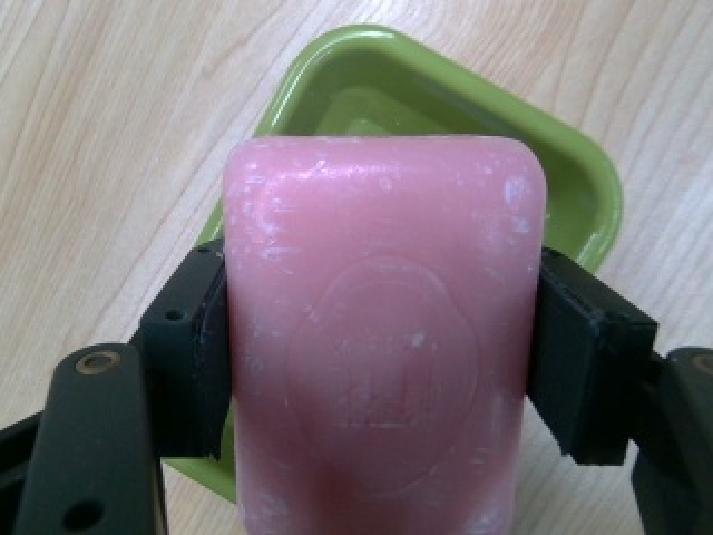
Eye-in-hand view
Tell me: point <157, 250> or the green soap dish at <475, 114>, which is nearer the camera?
the green soap dish at <475, 114>
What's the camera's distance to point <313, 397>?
about 7.6cm
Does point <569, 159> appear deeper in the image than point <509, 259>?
yes
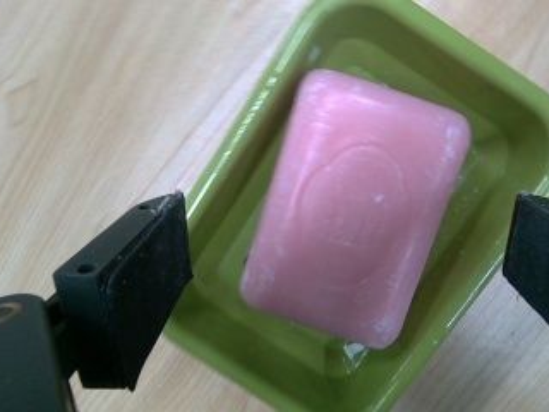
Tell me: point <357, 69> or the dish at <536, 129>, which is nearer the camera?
the dish at <536, 129>
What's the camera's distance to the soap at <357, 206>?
about 10.4cm
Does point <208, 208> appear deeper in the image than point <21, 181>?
no
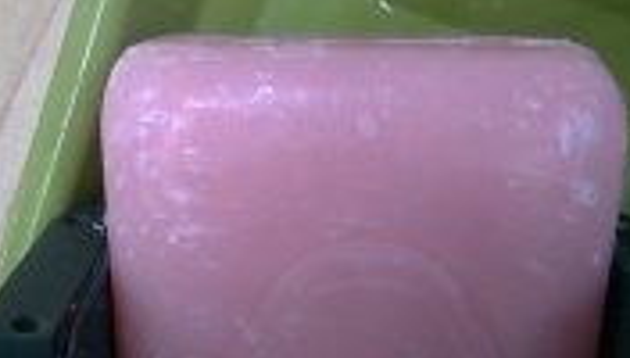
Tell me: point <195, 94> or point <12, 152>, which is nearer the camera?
point <195, 94>
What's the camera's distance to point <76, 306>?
about 7.2cm
